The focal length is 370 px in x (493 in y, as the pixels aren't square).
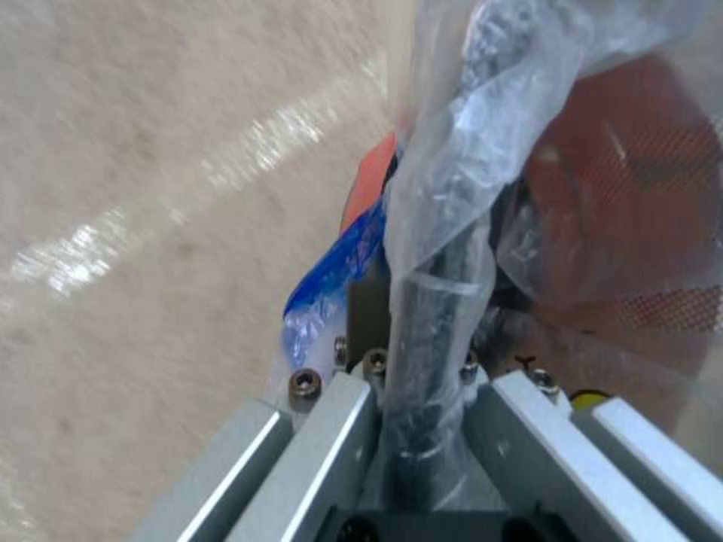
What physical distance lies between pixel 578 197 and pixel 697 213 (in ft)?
0.151

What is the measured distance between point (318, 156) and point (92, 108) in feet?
0.748

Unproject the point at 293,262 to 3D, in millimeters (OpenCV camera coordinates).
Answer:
(-78, -4, 410)

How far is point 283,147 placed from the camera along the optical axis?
0.415 m

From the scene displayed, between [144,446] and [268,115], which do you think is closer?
[144,446]

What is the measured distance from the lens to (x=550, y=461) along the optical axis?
0.071 metres

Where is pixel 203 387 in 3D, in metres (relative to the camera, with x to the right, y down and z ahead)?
(-0.164, 0.093, 0.373)

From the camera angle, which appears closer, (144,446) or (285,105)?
(144,446)

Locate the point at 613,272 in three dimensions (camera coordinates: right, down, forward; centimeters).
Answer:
(12.5, 0.2, 18.3)

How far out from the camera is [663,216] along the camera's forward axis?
162mm

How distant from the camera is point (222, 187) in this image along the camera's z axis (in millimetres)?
393

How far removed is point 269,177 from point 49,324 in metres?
0.233

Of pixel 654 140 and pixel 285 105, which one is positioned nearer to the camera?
pixel 654 140

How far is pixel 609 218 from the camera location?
0.587 ft

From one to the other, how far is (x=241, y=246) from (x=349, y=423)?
0.340 m

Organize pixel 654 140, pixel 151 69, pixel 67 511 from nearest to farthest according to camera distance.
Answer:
pixel 654 140
pixel 67 511
pixel 151 69

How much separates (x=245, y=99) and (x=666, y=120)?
37.3 cm

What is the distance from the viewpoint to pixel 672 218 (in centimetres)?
16.0

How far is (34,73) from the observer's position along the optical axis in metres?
0.347

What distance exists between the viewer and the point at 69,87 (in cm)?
35.5

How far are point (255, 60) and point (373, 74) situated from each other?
0.142 m

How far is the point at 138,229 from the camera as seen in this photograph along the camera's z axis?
36.5cm

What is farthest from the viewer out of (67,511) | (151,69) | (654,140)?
(151,69)
